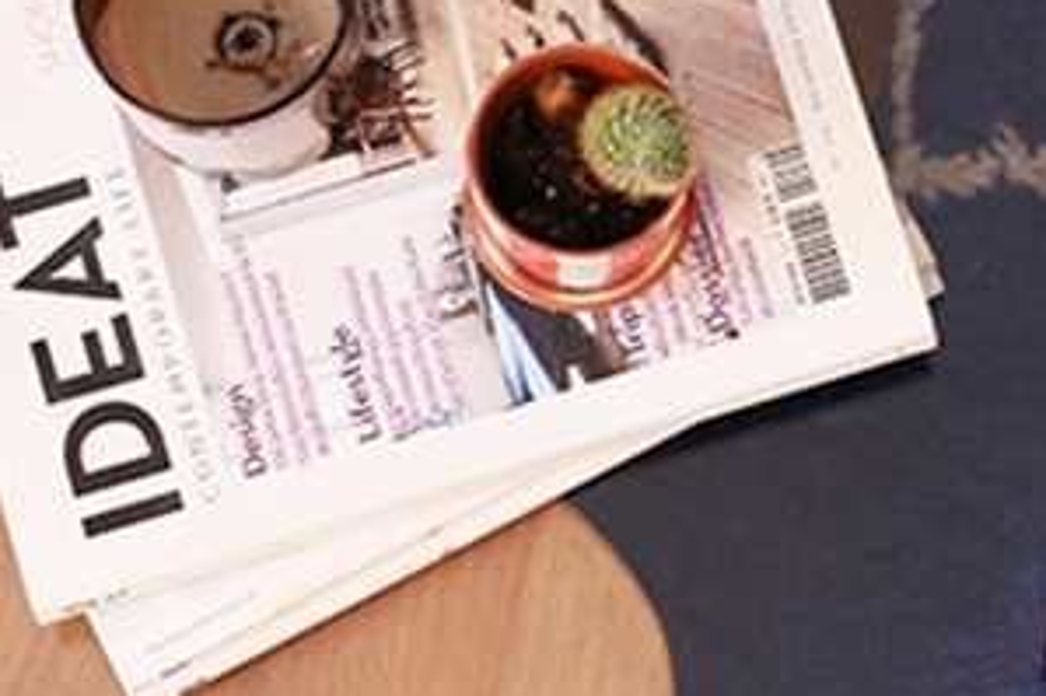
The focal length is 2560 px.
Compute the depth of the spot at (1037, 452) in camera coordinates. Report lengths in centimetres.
I'd say 100.0 cm.
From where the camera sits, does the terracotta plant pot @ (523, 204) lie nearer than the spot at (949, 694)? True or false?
True
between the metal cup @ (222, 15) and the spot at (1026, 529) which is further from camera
The spot at (1026, 529).
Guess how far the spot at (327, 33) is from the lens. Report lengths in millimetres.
I'd say 754 mm.
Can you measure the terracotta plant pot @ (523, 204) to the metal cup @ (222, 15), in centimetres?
Around 11.0 cm, point to point.
